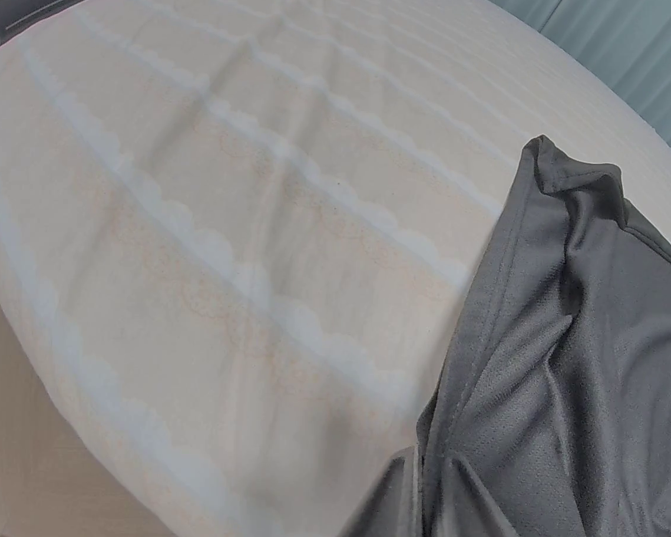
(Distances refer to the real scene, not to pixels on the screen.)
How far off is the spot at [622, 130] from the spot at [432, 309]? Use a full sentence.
The 3D distance between the spot at [432, 309] and the spot at [622, 130] comes to 27.9 inches.
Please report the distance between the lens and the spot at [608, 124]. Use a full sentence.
The range from the camera to the spot at [608, 124] is 16.4 inches.
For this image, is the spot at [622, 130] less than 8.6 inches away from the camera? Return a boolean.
false
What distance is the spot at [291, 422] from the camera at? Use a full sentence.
In this image, the depth of the spot at [291, 422] is roughly 4.5 inches.
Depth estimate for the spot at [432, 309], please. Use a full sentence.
The range from the camera to the spot at [432, 309] is 5.8 inches.
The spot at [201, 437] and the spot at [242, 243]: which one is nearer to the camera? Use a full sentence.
Looking at the spot at [201, 437] and the spot at [242, 243], the camera sits closer to the spot at [201, 437].
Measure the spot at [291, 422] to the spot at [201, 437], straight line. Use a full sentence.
The estimated distance from the spot at [201, 437] to the spot at [291, 422] is 1.4 inches.
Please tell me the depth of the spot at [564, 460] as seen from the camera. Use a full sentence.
From where the picture was taken, the spot at [564, 460] is about 3.8 inches away.
